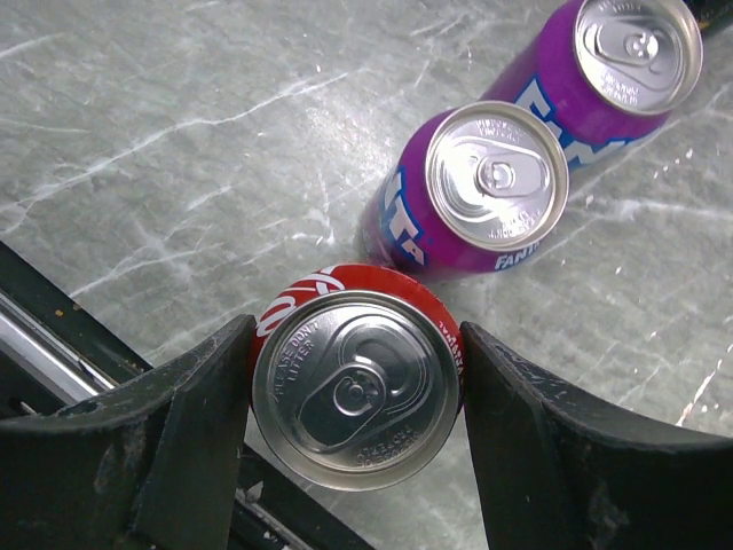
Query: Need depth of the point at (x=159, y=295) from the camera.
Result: The camera is 24.9 cm from the point at (x=159, y=295).
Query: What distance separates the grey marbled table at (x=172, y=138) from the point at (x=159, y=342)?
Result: Approximately 11.6 cm.
